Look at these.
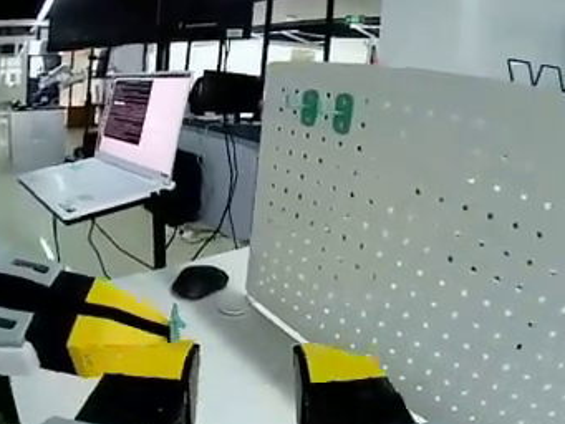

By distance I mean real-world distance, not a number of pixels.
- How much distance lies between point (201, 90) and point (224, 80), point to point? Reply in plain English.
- Somewhere around 22.3 centimetres.
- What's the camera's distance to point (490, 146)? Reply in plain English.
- It's 25.9 centimetres away.
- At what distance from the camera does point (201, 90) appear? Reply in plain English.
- Around 275.6 centimetres.
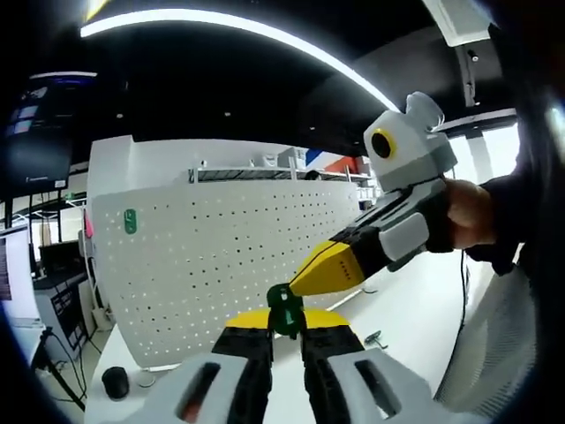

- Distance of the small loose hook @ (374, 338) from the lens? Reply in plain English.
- I'd estimate 29.8 centimetres.
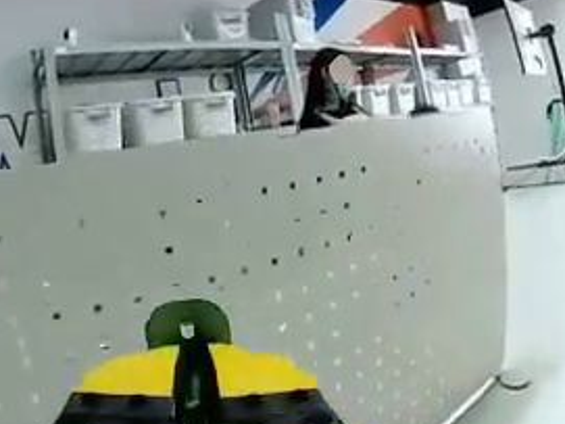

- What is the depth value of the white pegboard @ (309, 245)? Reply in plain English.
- The depth is 33.6 centimetres.
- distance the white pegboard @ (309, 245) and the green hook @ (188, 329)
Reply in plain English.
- Around 21.9 centimetres, point to point.
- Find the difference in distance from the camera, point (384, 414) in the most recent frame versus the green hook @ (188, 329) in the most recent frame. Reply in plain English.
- 28.1 centimetres behind.
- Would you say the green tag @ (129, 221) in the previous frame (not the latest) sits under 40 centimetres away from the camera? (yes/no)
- yes
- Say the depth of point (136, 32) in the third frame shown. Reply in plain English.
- 273.1 centimetres or so.
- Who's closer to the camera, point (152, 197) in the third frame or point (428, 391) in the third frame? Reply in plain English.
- Point (152, 197) in the third frame.
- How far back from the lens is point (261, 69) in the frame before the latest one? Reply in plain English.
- Somewhere near 175.1 centimetres.
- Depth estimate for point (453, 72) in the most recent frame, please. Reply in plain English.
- It's roughly 463.0 centimetres from the lens.
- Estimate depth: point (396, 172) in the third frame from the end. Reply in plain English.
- Roughly 33.6 centimetres.
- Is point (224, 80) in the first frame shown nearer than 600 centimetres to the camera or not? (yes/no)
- yes
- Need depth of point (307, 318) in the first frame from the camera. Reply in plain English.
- Estimated at 46.2 centimetres.
